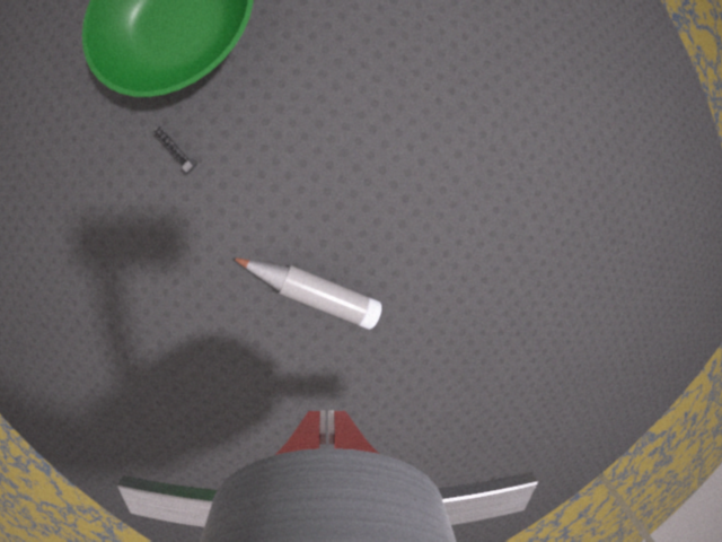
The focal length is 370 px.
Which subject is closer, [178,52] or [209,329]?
[178,52]

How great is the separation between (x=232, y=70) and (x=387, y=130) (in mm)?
100

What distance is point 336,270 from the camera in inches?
9.05

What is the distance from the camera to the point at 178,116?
0.624 ft

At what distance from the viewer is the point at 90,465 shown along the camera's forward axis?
0.26m

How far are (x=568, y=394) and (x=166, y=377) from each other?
1.118 feet

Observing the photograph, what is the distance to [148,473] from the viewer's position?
26.3cm

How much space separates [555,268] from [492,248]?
0.06m

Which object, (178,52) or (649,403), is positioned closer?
(178,52)

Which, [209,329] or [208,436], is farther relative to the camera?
[208,436]

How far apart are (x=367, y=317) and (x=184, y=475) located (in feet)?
0.75

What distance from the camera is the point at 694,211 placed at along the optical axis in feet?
0.85

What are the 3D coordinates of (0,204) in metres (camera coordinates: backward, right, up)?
(-0.181, -0.275, 0.052)

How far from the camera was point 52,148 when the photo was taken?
179 mm

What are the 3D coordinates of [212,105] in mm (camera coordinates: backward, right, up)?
(-192, -87, 100)

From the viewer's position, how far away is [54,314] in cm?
21.2

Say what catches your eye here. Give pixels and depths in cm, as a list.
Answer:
- bolt (176,151): 19.0 cm
- bowl (159,41): 17.0 cm
- marker (317,293): 21.3 cm

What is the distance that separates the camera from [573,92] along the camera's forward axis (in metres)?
0.21
